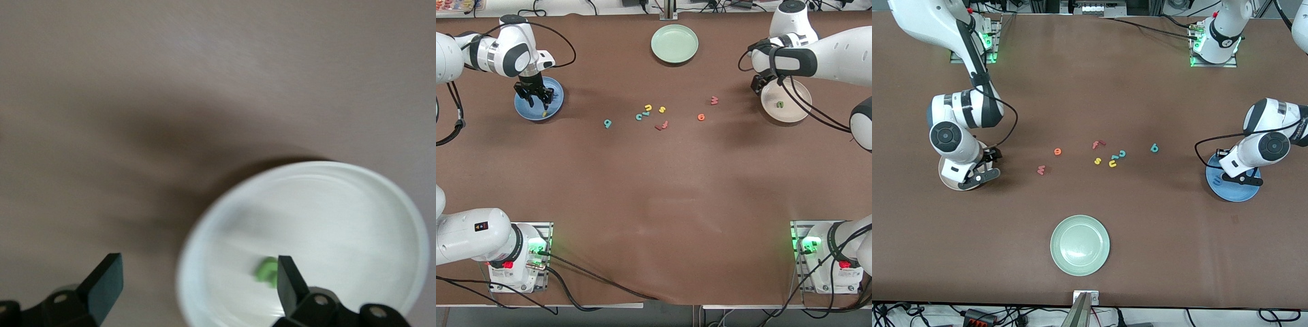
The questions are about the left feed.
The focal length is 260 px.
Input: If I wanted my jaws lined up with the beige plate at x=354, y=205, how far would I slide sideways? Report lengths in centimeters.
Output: 12.2 right
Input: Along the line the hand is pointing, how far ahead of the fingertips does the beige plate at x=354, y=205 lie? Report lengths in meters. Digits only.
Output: 0.053
